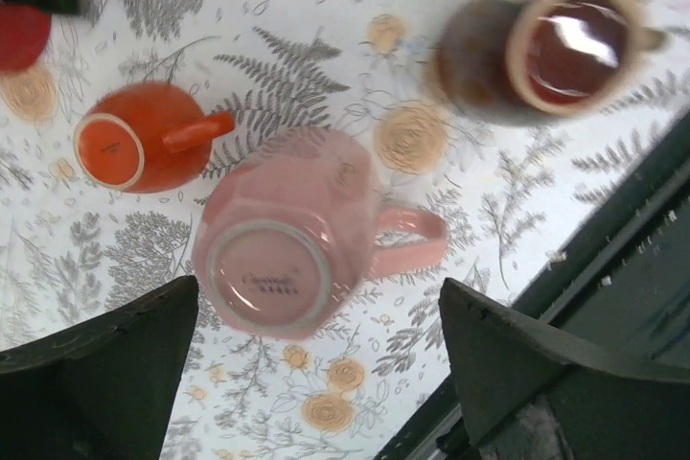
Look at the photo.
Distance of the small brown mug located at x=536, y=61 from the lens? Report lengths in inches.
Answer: Depth: 5.3 inches.
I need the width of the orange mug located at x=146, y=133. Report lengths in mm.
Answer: Around 64 millimetres, I'd say.
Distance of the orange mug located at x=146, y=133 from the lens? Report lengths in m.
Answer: It's about 0.201 metres away.
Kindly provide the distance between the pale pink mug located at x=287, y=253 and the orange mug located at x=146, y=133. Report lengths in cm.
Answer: 10.7 centimetres
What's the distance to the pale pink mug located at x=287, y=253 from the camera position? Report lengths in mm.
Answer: The depth is 149 millimetres.
